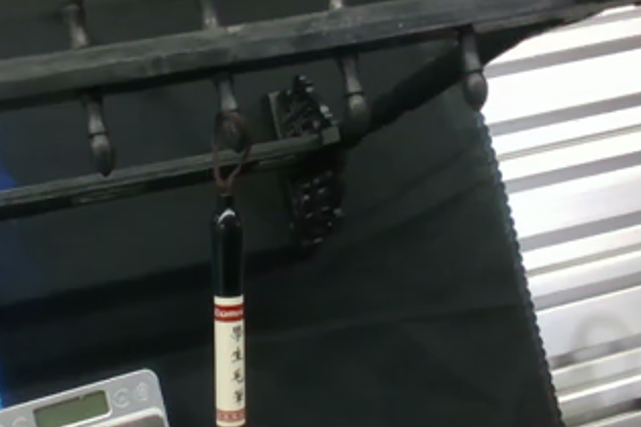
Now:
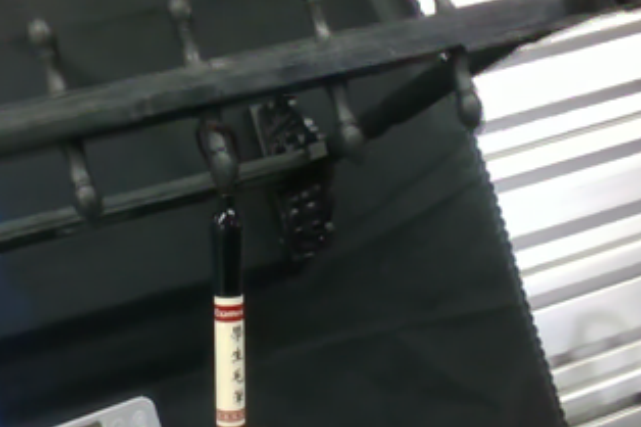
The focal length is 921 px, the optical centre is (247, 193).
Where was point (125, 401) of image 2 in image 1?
[129, 372]
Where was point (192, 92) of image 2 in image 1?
[208, 55]
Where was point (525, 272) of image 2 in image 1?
[531, 272]
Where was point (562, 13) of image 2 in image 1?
[570, 1]
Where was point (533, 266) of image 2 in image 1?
[539, 267]
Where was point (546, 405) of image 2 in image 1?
[544, 405]
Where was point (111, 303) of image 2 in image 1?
[121, 276]
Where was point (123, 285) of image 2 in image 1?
[134, 259]
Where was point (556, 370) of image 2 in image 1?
[556, 371]
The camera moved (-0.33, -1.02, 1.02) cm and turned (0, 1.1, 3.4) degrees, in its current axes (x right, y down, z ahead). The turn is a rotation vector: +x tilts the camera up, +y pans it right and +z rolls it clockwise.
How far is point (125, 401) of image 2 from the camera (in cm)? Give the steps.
Match in image 1: (129, 372)
Lens distortion: small
Corrected for the turn = (129, 372) rotated by (0, -1.1, -3.4) degrees = (122, 380)
Shift in y = 380 - 401 = -21 px
Pixels from centre = 380 - 193 = 187 px
Depth = (focal length * move down - pixels from centre * move ahead) / shift = (921 * (-1.02) - 187 * 1.02) / (-21) = (-939.42 - 190.74) / (-21) = -1130.16 / (-21) = 53.8 cm
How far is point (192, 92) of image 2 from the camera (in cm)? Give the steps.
Match in image 1: (208, 55)
Lens distortion: small
Corrected for the turn = (208, 55) rotated by (0, -1.1, -3.4) degrees = (182, 58)
Shift in y = 58 - 92 = -34 px
Pixels from centre = 58 - 193 = -135 px
Depth = (focal length * move down - pixels from centre * move ahead) / shift = (921 * (-1.02) - (-135) * 1.02) / (-34) = (-939.42 - (-137.7)) / (-34) = -801.72 / (-34) = 23.6 cm
